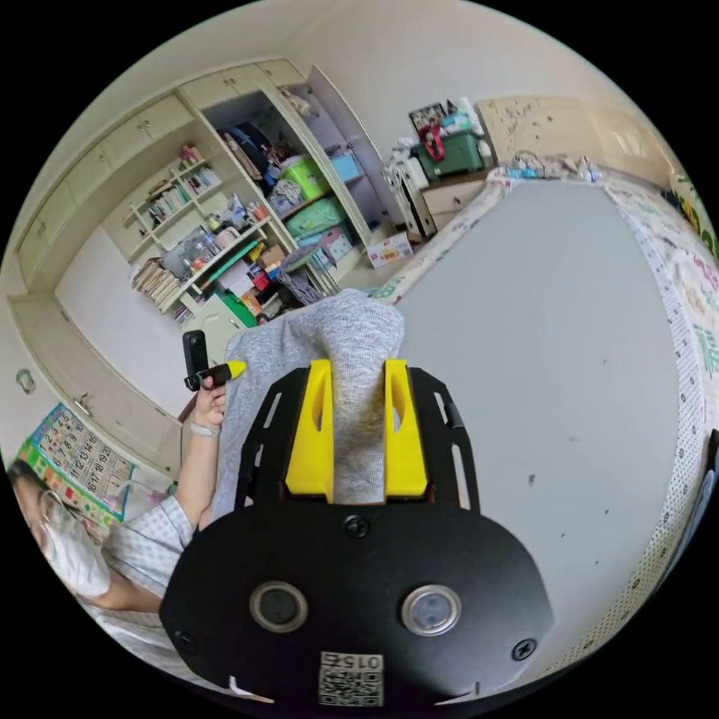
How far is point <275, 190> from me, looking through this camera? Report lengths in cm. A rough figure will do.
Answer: 147 centimeters.
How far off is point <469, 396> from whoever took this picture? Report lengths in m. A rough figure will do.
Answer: 0.17 meters.
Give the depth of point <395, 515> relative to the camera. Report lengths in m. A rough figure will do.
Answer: 0.05 meters.
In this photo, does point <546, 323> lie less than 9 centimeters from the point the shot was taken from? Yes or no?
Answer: No.
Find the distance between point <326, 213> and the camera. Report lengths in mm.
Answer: 1740 millimeters.
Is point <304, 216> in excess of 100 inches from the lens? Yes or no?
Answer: No.
